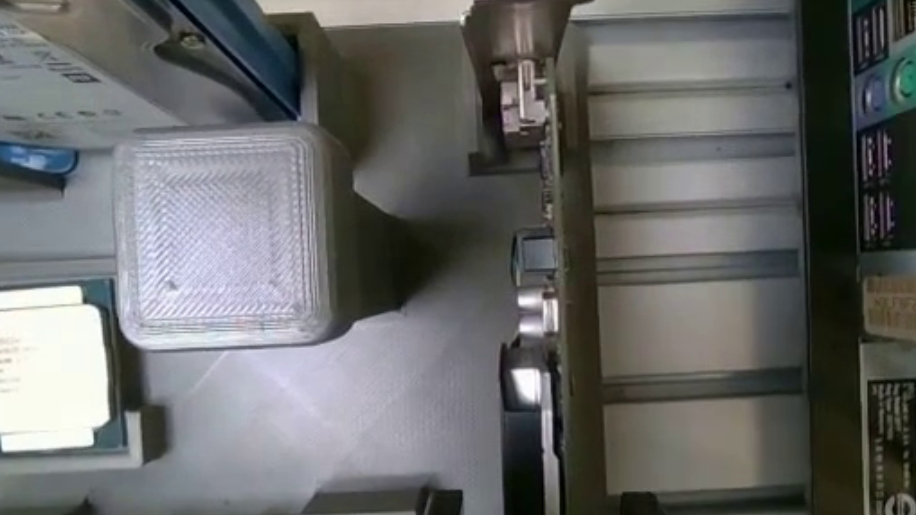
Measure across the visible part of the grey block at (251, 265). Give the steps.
Real size ≈ 2.8 cm
Opposite edges: (243, 126), (256, 346)
Size in the image = √((256 - 243)² + (346 - 126)²) = 220 px
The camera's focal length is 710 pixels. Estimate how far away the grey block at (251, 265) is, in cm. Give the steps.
Depth = focal length · real size / size in the image = 710 · 2.8 / 220 = 9.0 cm
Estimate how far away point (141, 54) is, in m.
0.142
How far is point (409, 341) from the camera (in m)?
0.228
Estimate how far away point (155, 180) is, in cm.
9.0
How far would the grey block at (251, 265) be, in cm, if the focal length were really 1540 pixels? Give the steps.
Depth = focal length · real size / size in the image = 1540 · 2.8 / 220 = 19.6 cm
